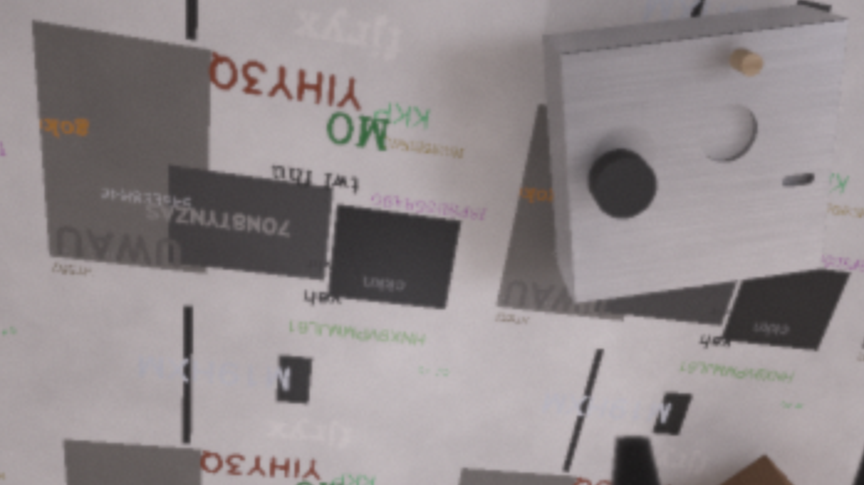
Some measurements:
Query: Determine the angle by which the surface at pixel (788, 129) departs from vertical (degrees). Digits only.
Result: 90
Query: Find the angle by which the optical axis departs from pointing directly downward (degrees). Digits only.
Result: 24
